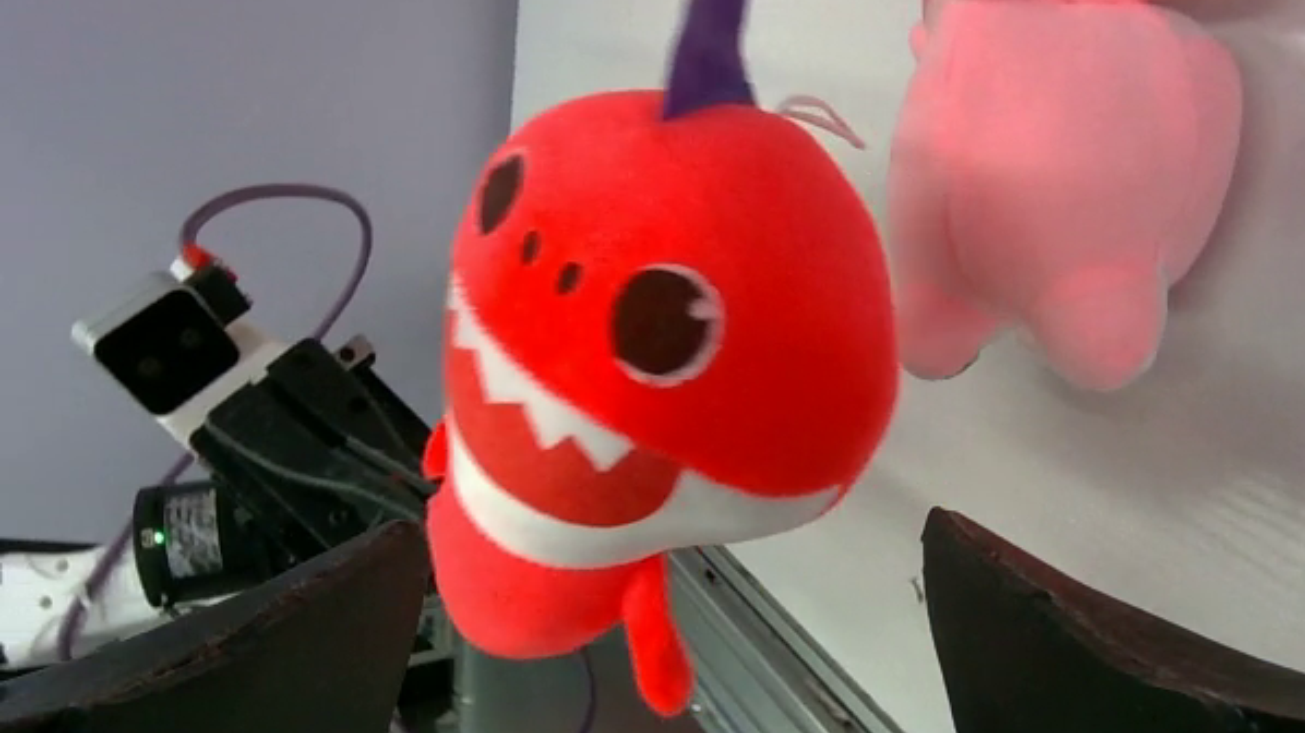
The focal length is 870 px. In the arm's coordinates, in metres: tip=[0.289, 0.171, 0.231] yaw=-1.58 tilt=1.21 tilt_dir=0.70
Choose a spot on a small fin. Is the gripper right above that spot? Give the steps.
Small fin: at (657, 649)
Where the gripper would land: (1296, 448)
Offset right in the image ≈ -0.055 m
Offset up in the image ≈ -0.042 m
Image right, in the arm's axes = (cos(yaw), sin(yaw)) = (cos(-1.58), sin(-1.58)) = (-0.009, -1.000)
Image up, in the arm's axes = (-sin(yaw), cos(yaw)) = (1.000, -0.009)
Move = offset right × image right + offset up × image up = -0.055 × (-0.009, -1.000) + (-0.042) × (1.000, -0.009) = (-0.042, 0.055) m
New position = tip + move = (0.289, 0.171) + (-0.042, 0.055) = (0.247, 0.226) m
Length of the move = √((-0.042)² + 0.055²) = 0.069 m
Lined up (within 0.02 m)? 0.069 ≥ 0.02, so no
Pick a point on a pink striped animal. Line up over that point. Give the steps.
Pink striped animal: at (1070, 125)
Where the gripper would land: (1296, 448)
Offset right in the image ≈ -0.028 m
Offset up in the image ≈ 0.092 m
Image right, in the arm's axes = (cos(yaw), sin(yaw)) = (cos(-1.58), sin(-1.58)) = (-0.009, -1.000)
Image up, in the arm's axes = (-sin(yaw), cos(yaw)) = (1.000, -0.009)
Move = offset right × image right + offset up × image up = -0.028 × (-0.009, -1.000) + 0.092 × (1.000, -0.009) = (0.092, 0.027) m
New position = tip + move = (0.289, 0.171) + (0.092, 0.027) = (0.381, 0.198) m
Length of the move = √(0.092² + 0.027²) = 0.096 m
Lined up already (within 0.02 m)? 0.096 ≥ 0.02, so no
